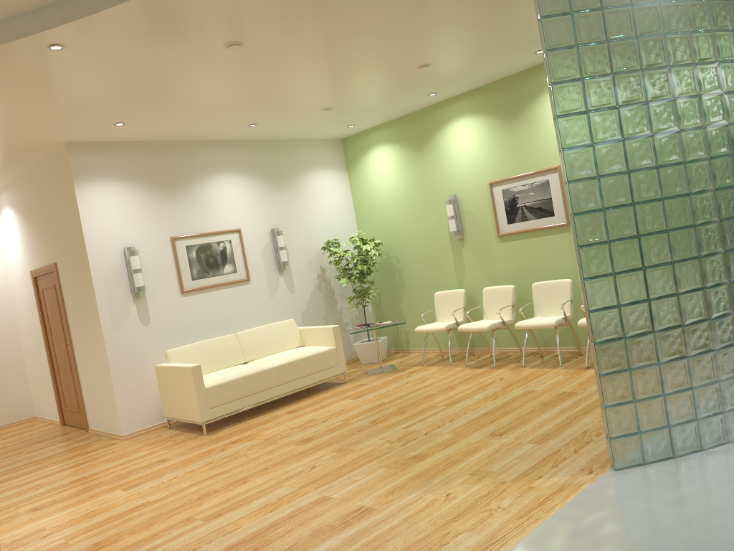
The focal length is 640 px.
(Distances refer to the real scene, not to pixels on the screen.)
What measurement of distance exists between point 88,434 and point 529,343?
5.52 metres

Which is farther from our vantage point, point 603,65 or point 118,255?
point 118,255

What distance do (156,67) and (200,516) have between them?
3459 mm

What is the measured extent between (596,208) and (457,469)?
6.54 ft

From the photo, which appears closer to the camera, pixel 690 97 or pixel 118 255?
pixel 690 97

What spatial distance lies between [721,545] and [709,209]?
81.5 inches

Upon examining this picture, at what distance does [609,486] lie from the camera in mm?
3719

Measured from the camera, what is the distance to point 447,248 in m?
8.63

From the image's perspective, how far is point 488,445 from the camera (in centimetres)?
480

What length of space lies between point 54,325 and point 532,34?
6.68 meters

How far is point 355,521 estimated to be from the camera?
12.7ft

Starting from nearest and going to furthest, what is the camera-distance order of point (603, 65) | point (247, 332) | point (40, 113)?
point (603, 65), point (40, 113), point (247, 332)

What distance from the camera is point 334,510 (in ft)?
13.4

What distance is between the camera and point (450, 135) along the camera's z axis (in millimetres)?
8303

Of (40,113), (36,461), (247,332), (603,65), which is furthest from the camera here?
(247,332)

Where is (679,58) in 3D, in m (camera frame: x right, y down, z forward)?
(1.95, -1.35, 3.97)

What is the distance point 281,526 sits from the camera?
13.1ft

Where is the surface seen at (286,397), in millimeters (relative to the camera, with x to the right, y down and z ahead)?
(-988, 1497, 7788)

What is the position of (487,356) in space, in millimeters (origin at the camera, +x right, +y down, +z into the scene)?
(1531, 1037, 8104)

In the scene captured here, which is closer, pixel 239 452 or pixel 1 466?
pixel 239 452

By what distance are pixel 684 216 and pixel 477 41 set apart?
2874mm

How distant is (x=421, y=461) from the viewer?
470cm

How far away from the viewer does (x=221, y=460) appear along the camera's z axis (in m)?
5.62
